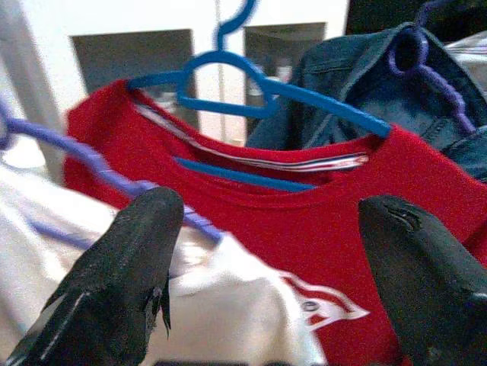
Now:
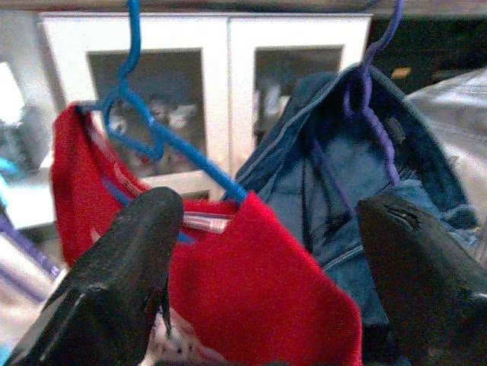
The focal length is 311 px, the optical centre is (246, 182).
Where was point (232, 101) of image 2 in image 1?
[223, 84]
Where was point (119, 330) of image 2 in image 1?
on the gripper
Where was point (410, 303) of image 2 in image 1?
on the gripper
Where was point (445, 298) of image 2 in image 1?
on the gripper
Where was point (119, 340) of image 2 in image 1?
on the gripper
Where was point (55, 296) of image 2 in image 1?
on the gripper
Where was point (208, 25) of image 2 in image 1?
[197, 4]
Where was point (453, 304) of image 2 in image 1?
on the gripper
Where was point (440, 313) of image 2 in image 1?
on the gripper
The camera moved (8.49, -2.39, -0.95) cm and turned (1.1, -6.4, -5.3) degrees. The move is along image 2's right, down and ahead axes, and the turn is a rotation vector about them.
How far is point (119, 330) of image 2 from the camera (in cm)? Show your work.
Same point in image 1: it moves with the camera, so can't triangulate
Depth ≈ 6.2 cm
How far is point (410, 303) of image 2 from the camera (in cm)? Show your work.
Same point in image 1: it moves with the camera, so can't triangulate
Depth ≈ 7.3 cm
